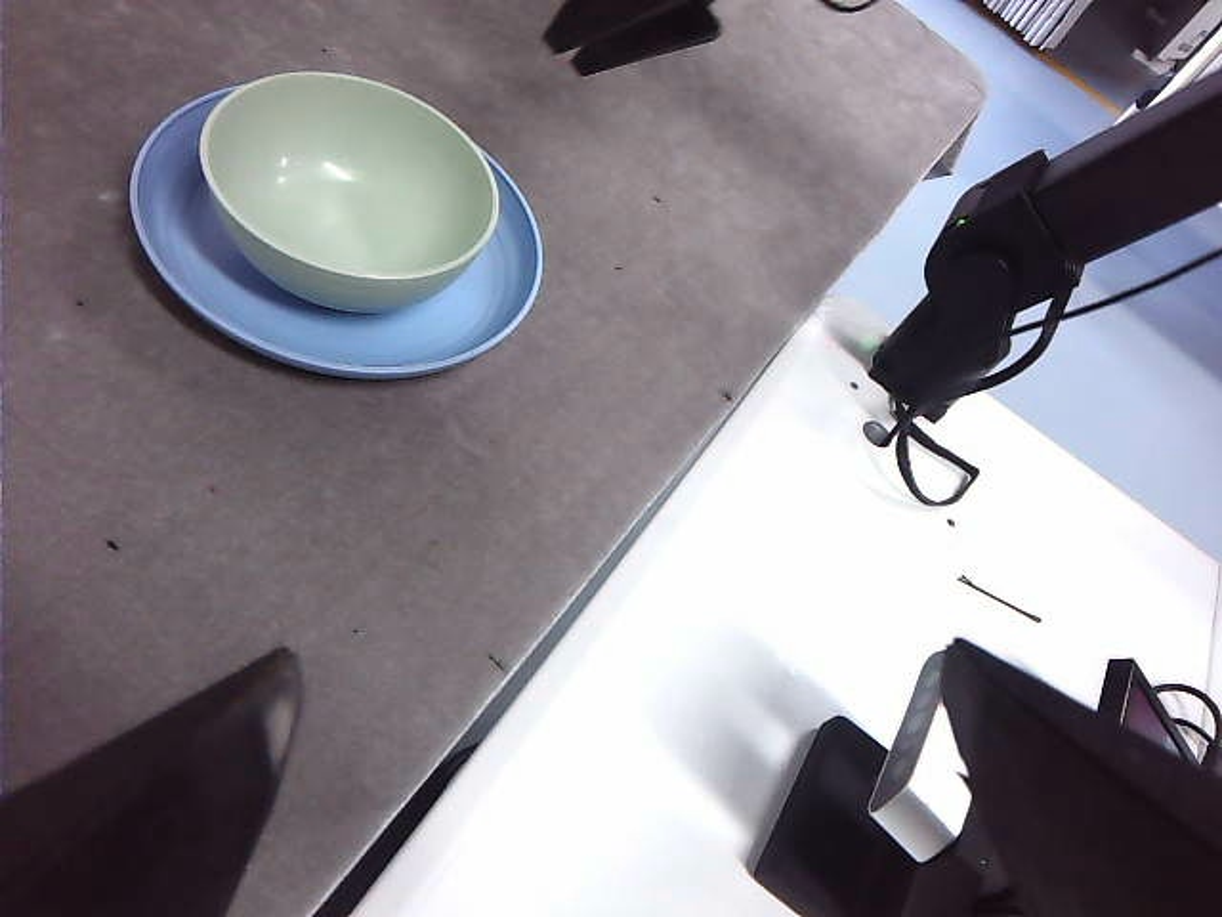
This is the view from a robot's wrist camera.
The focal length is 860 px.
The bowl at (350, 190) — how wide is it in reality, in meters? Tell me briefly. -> Somewhere near 0.134 meters.
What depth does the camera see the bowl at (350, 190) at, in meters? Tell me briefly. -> The bowl at (350, 190) sits about 0.475 meters away.
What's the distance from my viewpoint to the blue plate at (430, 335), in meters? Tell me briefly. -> That's 0.447 meters.
